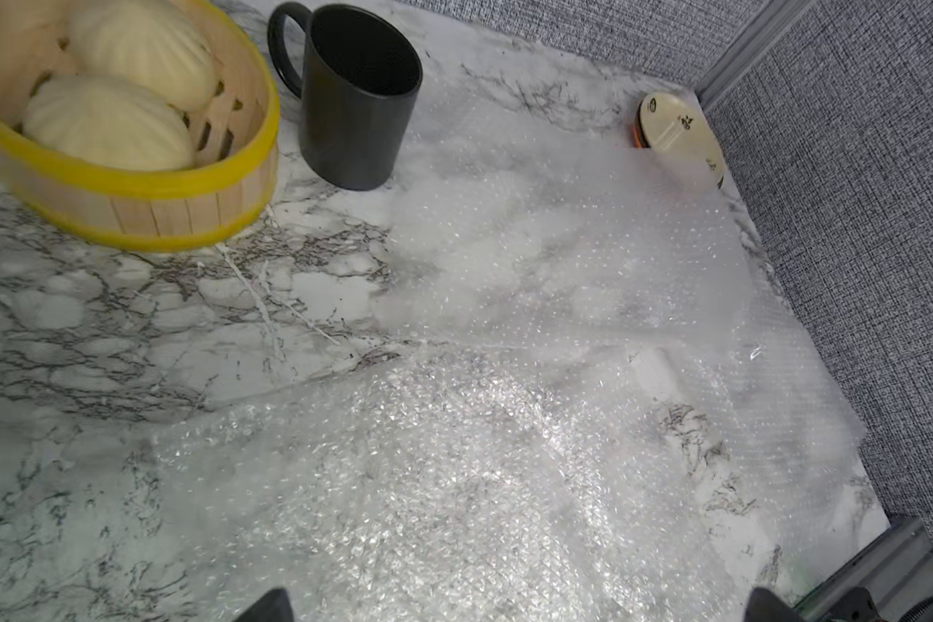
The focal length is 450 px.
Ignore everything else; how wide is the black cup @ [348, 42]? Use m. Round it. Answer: 0.09m, roughly.
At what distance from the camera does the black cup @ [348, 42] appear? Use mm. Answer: 351mm or so.
